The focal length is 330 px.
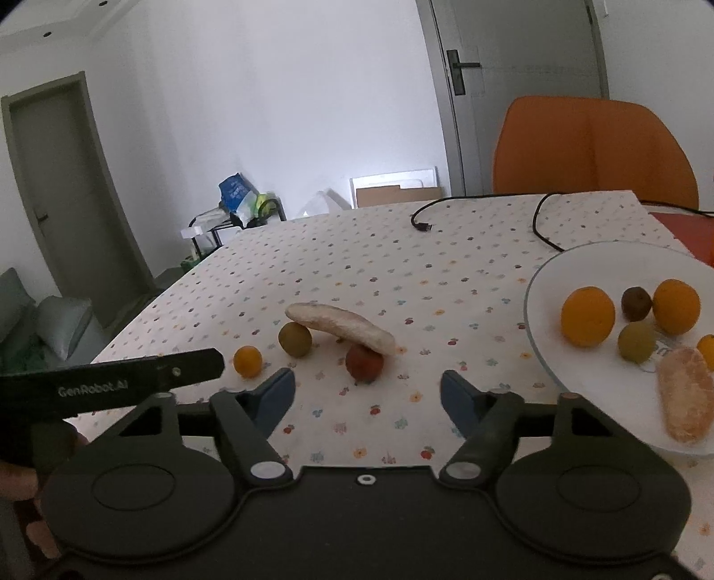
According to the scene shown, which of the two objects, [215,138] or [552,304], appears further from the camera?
[215,138]

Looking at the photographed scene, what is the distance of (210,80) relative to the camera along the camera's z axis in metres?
1.538

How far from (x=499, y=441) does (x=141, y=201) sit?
2.877 m

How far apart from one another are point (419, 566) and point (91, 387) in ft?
0.488

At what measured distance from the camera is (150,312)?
0.394 metres

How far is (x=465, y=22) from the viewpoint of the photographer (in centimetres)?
111.2

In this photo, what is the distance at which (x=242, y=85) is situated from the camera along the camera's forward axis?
153.8 centimetres

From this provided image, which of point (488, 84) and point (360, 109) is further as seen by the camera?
point (360, 109)

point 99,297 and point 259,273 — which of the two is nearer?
point 259,273

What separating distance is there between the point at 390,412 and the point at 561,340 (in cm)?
11.7

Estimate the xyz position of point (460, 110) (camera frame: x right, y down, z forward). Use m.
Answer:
(0.442, -0.886, 1.378)

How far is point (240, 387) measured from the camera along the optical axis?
23.9 cm

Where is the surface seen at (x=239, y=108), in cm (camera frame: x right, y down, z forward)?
(-74.6, -109.1, 162.4)

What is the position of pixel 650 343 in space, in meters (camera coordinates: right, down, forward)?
(0.176, 0.030, 0.151)

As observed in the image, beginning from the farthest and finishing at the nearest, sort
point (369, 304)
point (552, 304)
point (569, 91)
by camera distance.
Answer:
1. point (569, 91)
2. point (369, 304)
3. point (552, 304)

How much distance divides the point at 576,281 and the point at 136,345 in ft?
1.490

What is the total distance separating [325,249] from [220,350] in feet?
0.645

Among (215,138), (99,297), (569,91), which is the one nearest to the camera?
(569,91)

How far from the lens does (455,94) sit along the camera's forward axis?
1.341 metres

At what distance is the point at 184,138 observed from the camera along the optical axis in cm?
179.3

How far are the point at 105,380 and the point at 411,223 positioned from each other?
1.304 feet

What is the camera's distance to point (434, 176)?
1.598 m

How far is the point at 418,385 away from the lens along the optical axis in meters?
0.206
